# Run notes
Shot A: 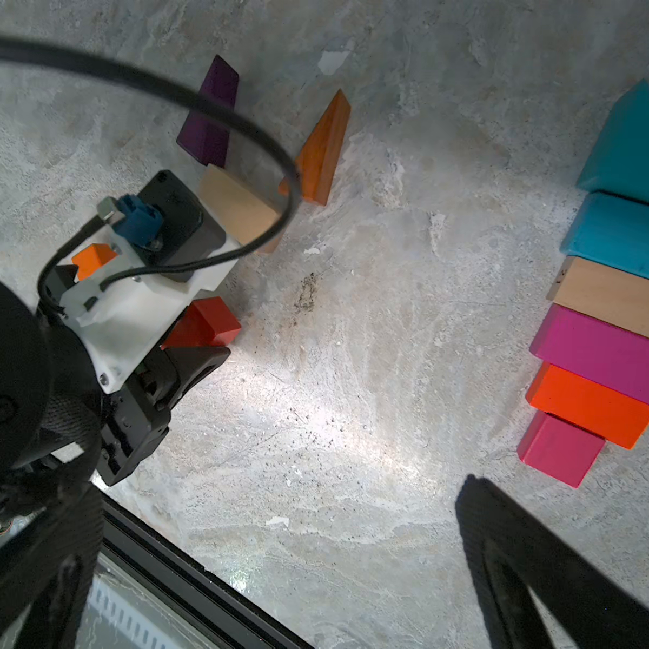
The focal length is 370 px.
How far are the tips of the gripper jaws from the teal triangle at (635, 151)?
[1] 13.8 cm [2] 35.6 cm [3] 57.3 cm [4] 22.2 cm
4
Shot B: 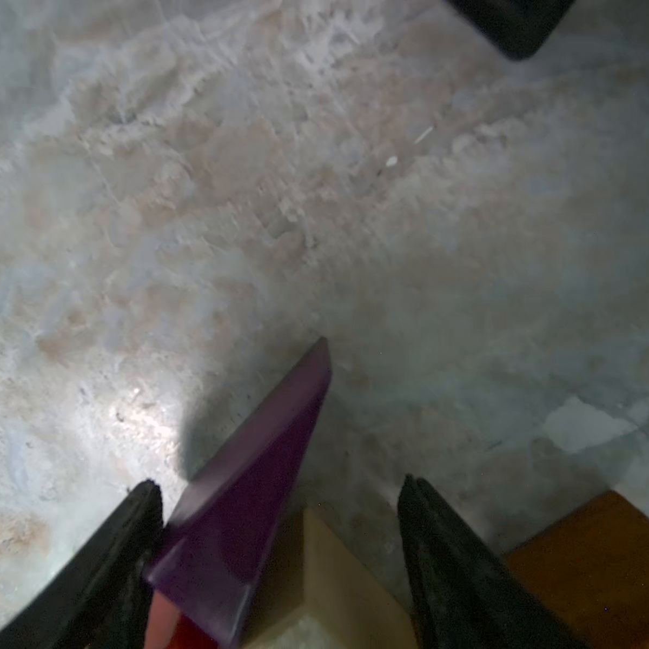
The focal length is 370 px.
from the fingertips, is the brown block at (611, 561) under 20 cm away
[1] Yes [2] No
1
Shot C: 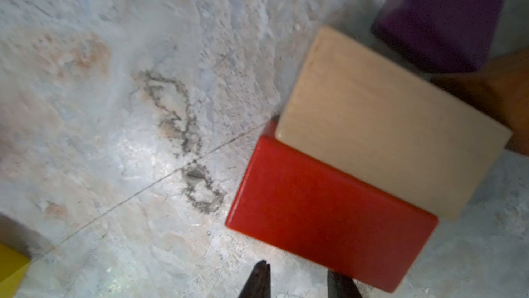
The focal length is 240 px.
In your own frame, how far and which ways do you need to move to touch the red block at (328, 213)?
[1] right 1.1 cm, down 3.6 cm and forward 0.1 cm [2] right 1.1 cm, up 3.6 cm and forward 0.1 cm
2
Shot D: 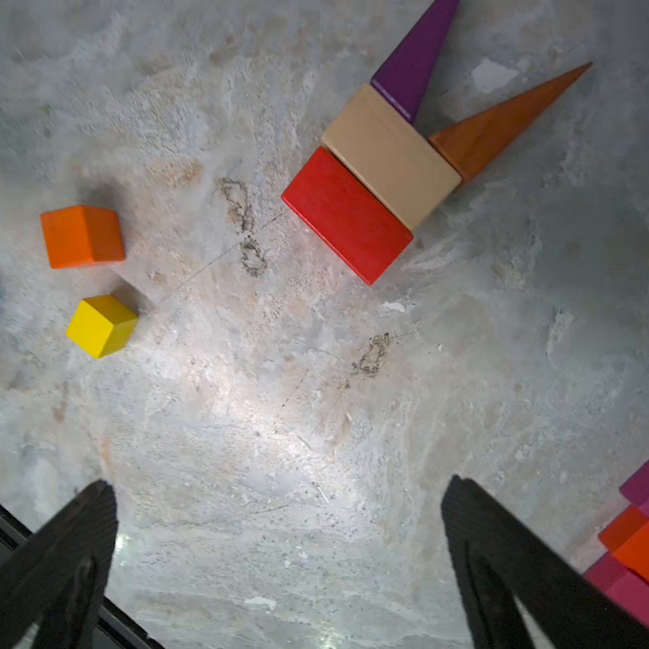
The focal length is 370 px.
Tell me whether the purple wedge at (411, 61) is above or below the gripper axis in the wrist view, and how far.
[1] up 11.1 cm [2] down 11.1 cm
1
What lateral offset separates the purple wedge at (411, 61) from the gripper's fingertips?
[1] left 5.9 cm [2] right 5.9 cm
2
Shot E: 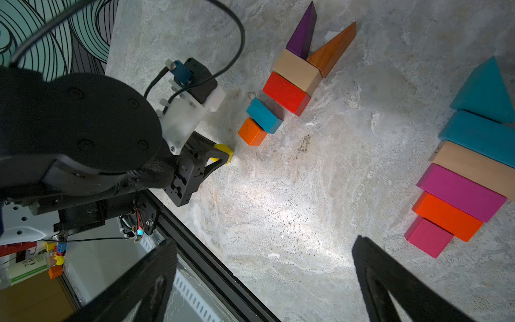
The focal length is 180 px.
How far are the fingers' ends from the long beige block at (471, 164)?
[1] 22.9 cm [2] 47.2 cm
1
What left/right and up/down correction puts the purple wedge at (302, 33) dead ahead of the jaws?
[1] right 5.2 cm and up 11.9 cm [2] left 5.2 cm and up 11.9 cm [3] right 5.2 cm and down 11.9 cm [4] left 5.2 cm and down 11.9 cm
1
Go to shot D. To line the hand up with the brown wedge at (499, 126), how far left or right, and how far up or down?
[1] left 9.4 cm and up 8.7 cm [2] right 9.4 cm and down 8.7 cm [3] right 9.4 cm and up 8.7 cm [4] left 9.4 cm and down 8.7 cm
3
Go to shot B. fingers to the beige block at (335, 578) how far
1.8 cm
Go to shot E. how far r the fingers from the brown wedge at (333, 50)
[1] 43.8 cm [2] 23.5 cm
2
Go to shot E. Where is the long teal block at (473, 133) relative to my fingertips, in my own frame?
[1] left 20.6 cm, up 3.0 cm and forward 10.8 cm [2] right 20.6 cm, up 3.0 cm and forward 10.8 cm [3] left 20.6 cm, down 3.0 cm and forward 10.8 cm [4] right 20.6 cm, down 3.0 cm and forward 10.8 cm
2
